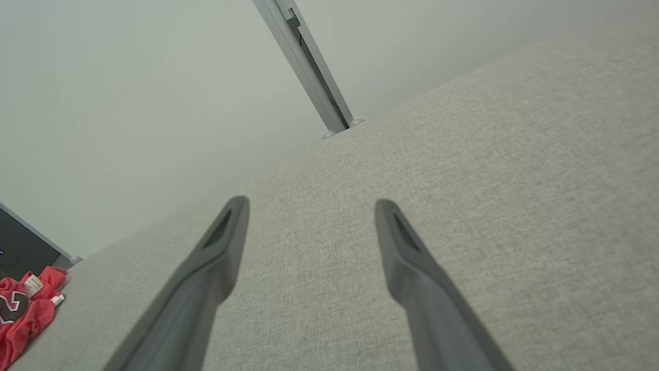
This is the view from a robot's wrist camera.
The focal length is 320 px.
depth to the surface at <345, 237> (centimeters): 24.3
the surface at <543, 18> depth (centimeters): 59.0
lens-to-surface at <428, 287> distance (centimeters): 7.3
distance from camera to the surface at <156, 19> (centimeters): 60.2
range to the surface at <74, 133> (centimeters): 74.5
